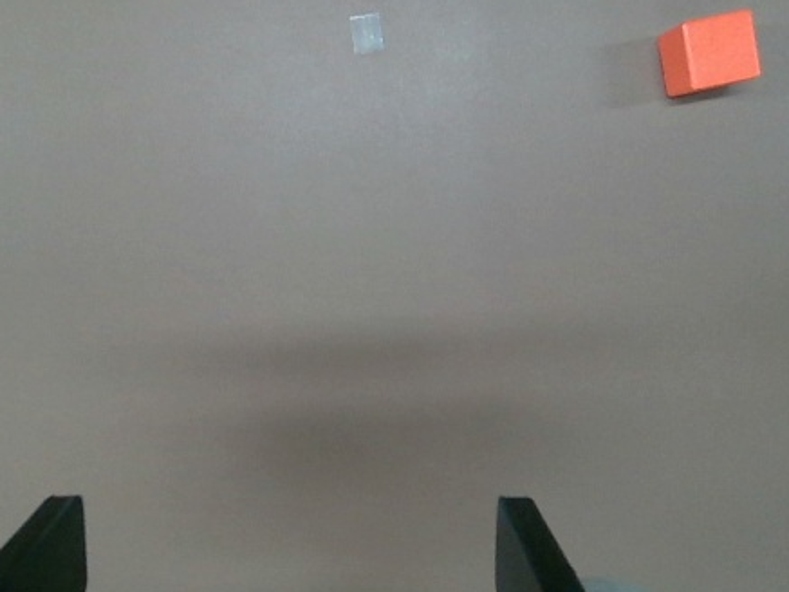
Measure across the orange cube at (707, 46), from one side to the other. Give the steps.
Actual size ≈ 4.8 cm
Opposite edges: (702, 19), (716, 85)
Size in pixels = √((716 - 702)² + (85 - 19)²) = 67 px
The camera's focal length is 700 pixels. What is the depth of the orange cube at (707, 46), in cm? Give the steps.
Distance = focal length × actual size / size in pixels = 700 × 4.8 / 67 = 50.1 cm
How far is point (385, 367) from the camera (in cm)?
58.1
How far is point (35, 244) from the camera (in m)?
0.592
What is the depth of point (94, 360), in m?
0.598
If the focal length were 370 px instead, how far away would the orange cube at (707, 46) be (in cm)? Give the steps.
Distance = focal length × actual size / size in pixels = 370 × 4.8 / 67 = 26.5 cm
